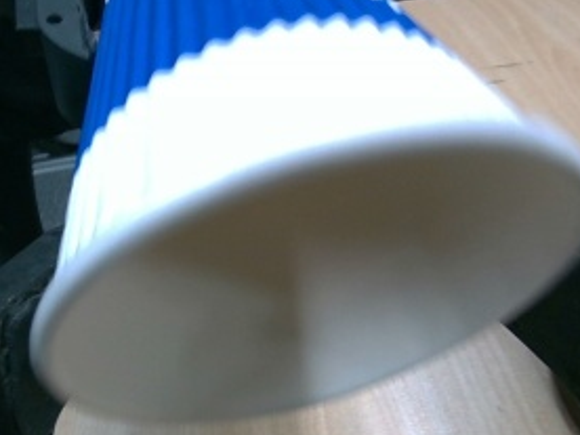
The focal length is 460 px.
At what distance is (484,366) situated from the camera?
204mm

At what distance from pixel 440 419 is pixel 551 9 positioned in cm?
40.3

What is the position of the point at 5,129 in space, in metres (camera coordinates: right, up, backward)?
(-0.208, 0.065, -0.322)

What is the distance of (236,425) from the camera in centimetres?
19.4

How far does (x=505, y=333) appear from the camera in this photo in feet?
0.70

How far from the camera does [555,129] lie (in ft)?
1.01

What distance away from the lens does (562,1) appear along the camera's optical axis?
0.43m

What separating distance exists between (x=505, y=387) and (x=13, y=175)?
41.3cm

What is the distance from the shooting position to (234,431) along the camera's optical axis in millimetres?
193

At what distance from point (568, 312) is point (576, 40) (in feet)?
1.28

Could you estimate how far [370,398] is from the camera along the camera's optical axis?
0.650 ft

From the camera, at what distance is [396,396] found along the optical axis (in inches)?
7.81

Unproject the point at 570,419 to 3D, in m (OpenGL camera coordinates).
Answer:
(0.112, -0.080, -0.187)

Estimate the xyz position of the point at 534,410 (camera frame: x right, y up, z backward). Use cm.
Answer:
(9.9, -7.8, -19.0)

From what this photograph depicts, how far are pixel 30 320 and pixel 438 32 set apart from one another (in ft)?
1.43

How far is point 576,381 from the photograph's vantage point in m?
0.08
